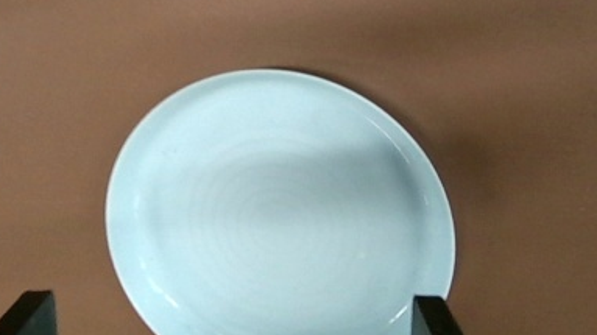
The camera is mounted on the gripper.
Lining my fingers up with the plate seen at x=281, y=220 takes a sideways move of 13 millimeters right.
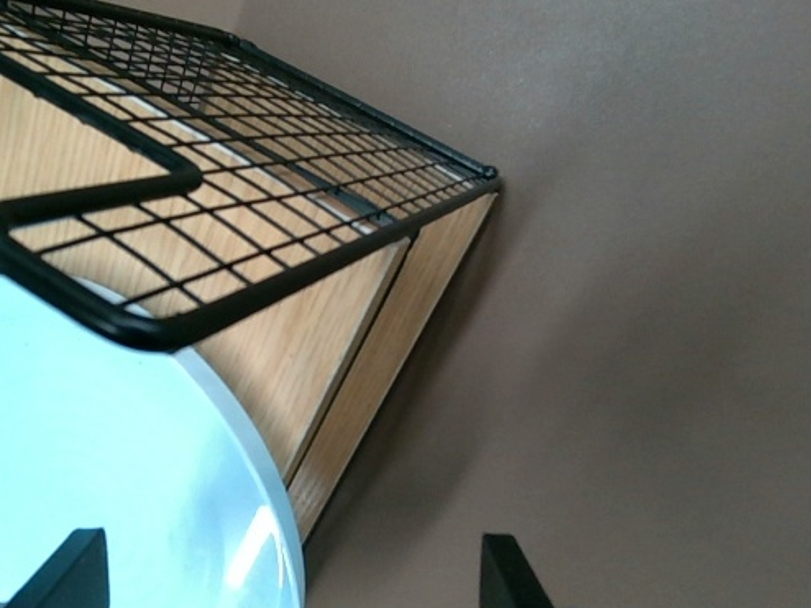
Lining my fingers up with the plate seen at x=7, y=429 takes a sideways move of 106 millimeters left.
